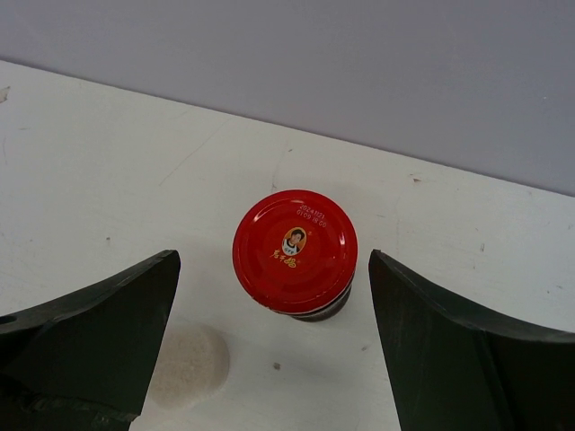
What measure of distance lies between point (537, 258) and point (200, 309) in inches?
11.38

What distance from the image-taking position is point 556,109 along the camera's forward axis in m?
0.23

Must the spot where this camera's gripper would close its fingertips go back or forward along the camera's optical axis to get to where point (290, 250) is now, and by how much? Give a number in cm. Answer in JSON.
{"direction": "forward", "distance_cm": 2.9}

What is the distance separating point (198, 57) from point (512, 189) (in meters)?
0.30

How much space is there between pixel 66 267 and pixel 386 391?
0.32 metres

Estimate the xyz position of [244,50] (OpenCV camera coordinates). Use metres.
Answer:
(-0.034, -0.136, 0.279)

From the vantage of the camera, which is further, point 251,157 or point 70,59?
point 70,59

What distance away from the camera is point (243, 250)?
18.1 cm

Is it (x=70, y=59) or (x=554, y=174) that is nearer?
(x=554, y=174)

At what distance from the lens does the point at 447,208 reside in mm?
310

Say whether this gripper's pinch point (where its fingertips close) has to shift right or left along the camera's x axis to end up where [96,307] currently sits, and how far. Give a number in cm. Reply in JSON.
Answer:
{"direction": "left", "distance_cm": 4.2}

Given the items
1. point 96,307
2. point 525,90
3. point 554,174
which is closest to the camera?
point 96,307

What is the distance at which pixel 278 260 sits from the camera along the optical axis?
7.00 inches

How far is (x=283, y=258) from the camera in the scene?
0.584ft

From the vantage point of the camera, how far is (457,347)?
0.07 meters

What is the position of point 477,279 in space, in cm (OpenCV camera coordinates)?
(15.7, 4.9, 28.9)

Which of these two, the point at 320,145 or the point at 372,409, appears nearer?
the point at 372,409

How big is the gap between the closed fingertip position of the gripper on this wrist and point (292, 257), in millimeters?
29

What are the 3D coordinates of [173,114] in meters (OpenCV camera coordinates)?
(-0.125, -0.117, 0.385)

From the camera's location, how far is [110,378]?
95 mm

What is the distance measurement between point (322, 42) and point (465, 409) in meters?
0.24

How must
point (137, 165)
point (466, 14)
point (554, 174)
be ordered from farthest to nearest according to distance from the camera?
point (137, 165), point (554, 174), point (466, 14)

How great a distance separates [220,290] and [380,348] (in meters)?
0.14

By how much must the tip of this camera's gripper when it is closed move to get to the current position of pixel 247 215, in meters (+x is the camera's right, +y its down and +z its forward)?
(-0.015, -0.019, 0.037)

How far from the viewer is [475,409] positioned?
0.225 feet

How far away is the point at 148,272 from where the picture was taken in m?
0.12

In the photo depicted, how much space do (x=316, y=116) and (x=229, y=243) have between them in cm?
14.4
